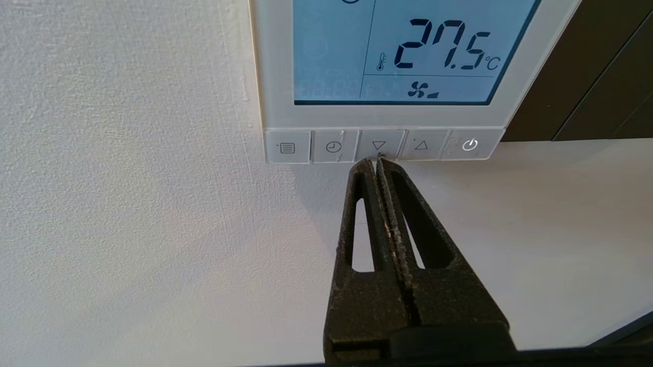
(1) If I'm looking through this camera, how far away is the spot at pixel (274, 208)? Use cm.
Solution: 16.0
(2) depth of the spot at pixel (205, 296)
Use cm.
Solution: 20.9
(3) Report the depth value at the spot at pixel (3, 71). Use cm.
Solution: 9.9
